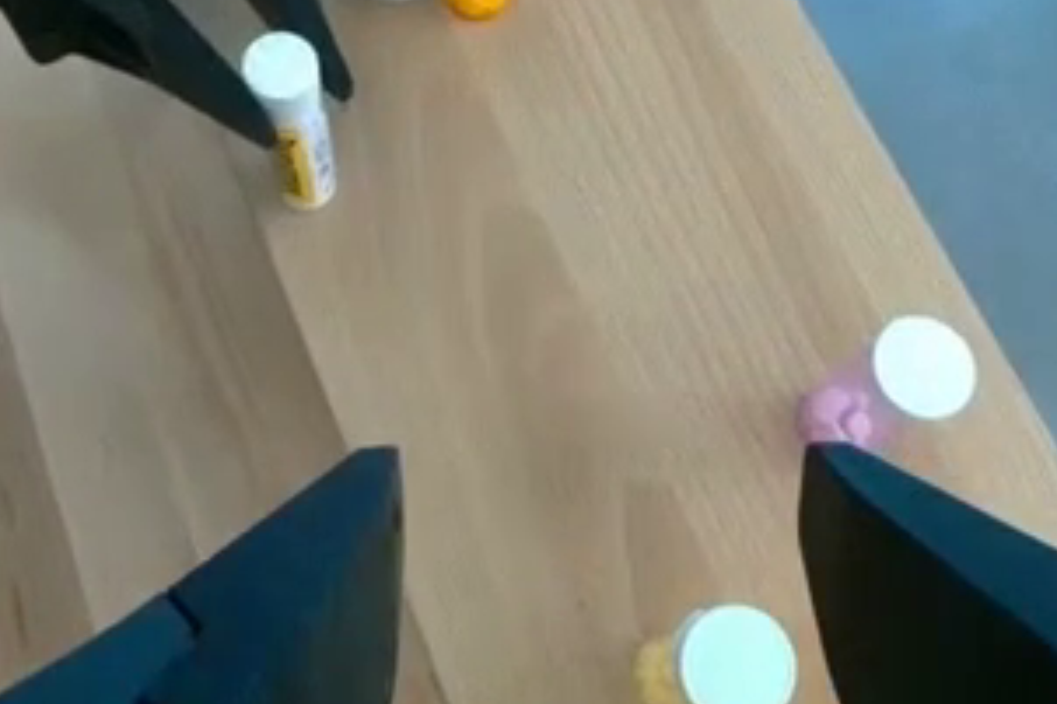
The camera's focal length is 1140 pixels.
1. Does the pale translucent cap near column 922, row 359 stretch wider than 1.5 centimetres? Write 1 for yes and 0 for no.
1
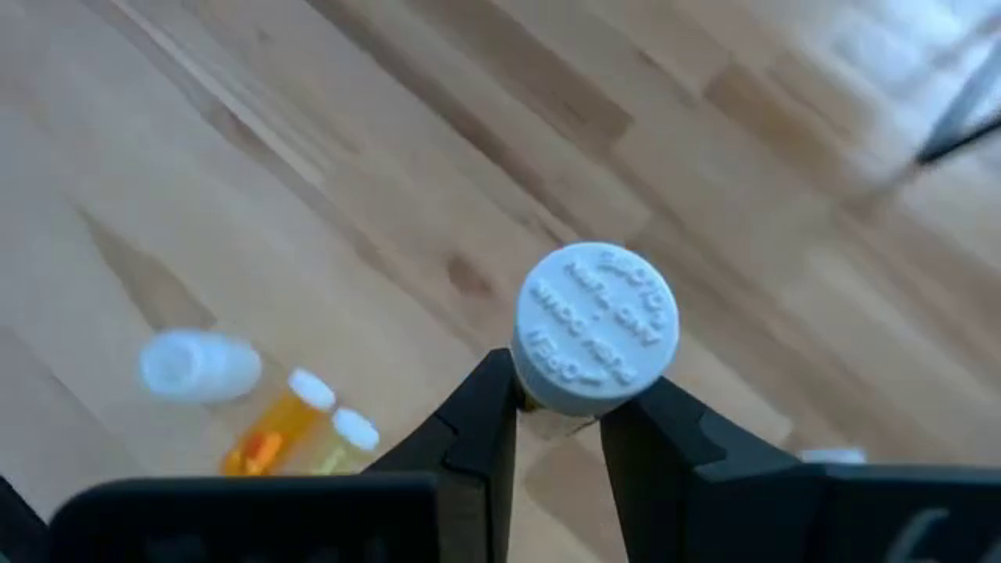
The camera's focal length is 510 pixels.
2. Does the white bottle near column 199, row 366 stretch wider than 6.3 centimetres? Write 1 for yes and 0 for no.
0
